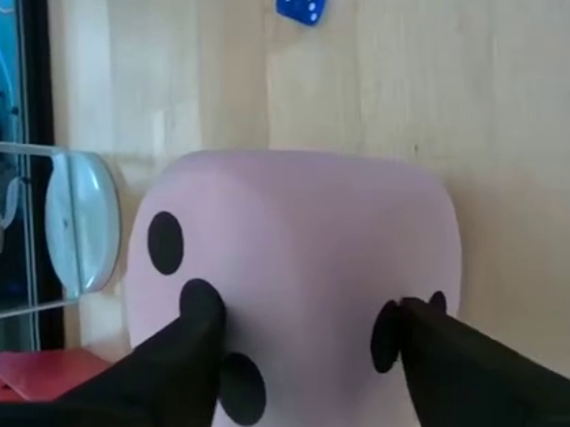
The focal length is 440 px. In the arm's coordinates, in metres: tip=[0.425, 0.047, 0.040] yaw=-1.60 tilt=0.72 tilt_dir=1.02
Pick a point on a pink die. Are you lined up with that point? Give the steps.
Pink die: pixel (295, 291)
Going straight down, the gripper lands at: (305, 318)
Offset right in the image ≈ 0.010 m (as if seen from straight overhead; perspective puts the point's pixel left of the landing spot)
Offset up in the image ≈ 0.009 m
Image right, in the arm's axes = (cos(yaw), sin(yaw)) = (cos(-1.60), sin(-1.60)) = (-0.029, -1.000)
Image up, in the arm's axes = (-sin(yaw), cos(yaw)) = (1.000, -0.029)
Move = offset right × image right + offset up × image up = 0.010 × (-0.029, -1.000) + 0.009 × (1.000, -0.029) = (0.009, -0.010) m
New position = tip + move = (0.425, 0.047) + (0.009, -0.010) = (0.434, 0.037) m
Length of the move = √(0.009² + (-0.010)²) = 0.013 m
Lined up (within 0.02 m)? 0.013 < 0.02, so yes
